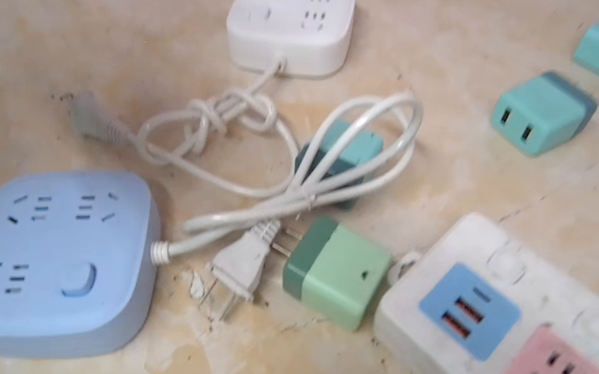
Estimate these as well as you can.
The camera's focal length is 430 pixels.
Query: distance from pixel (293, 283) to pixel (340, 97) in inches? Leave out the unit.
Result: 6.6
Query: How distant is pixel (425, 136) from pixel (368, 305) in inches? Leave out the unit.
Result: 5.8
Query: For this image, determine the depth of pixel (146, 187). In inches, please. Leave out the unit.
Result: 9.5
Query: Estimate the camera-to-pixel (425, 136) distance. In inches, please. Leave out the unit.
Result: 12.4
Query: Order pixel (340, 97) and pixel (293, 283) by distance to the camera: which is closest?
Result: pixel (293, 283)
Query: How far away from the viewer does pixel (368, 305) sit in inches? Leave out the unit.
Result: 8.2
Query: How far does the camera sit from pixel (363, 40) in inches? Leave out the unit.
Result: 15.2
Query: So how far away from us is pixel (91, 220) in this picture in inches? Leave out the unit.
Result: 8.8
